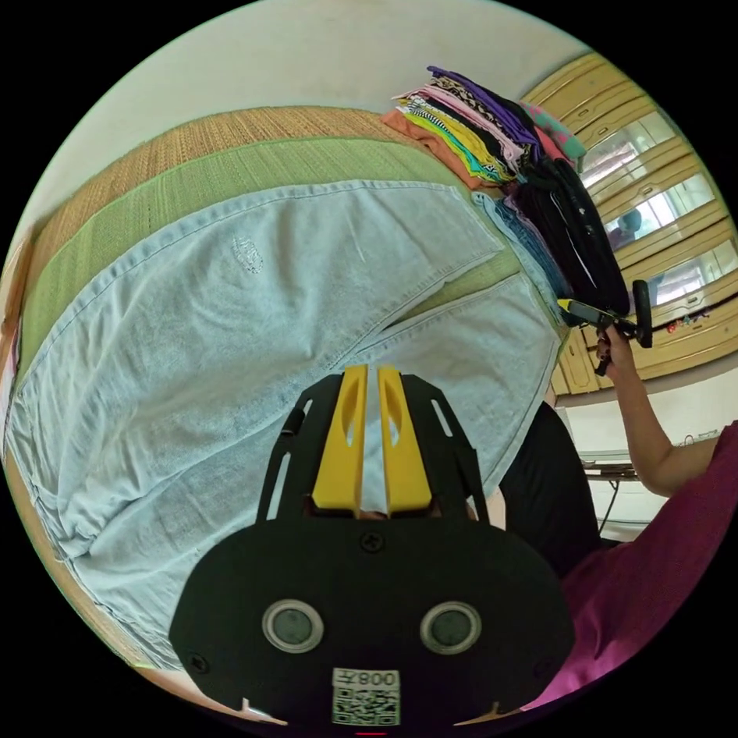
Q: As seen in the photo, which lies farther from the camera: the point at (430, 302) or the point at (337, 360)?
A: The point at (430, 302)
Q: As seen in the photo, which lies farther from the camera: the point at (278, 245) or the point at (537, 356)?
A: The point at (537, 356)
Q: As seen in the photo, which lies farther from the camera: the point at (264, 280) or the point at (401, 260)?
A: The point at (401, 260)
Q: I want to know how far the point at (354, 285) is from the camera.
A: 351 millimetres
Q: How far is the point at (430, 302) to the point at (354, 285)?
A: 152 millimetres
Q: I'm wondering how far the point at (264, 280) is from the point at (401, 260).
A: 263 millimetres
